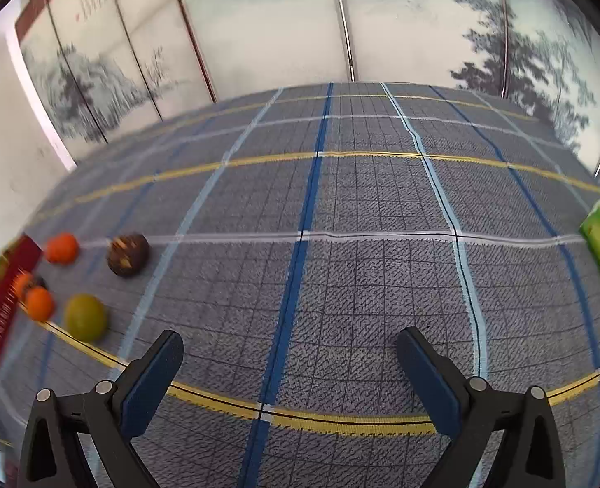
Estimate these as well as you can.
Prompt: Could you estimate how far the spot at pixel x=388, y=440 is from the camera?
A: 0.15 m
B: 0.08 m
Response: B: 0.08 m

Prompt: Compute the depth difference, the spot at pixel x=308, y=228 minus the spot at pixel x=347, y=466.
A: 0.10 m
B: 0.05 m
C: 0.43 m
D: 0.20 m
Response: A: 0.10 m

Prompt: Which is the closer of the two, the spot at pixel x=477, y=152 or the spot at pixel x=161, y=363?
A: the spot at pixel x=161, y=363
B: the spot at pixel x=477, y=152
Response: A: the spot at pixel x=161, y=363

Prompt: Which is the more distant of the spot at pixel x=432, y=139 and the spot at pixel x=104, y=186?
A: the spot at pixel x=432, y=139
B: the spot at pixel x=104, y=186
Response: B: the spot at pixel x=104, y=186

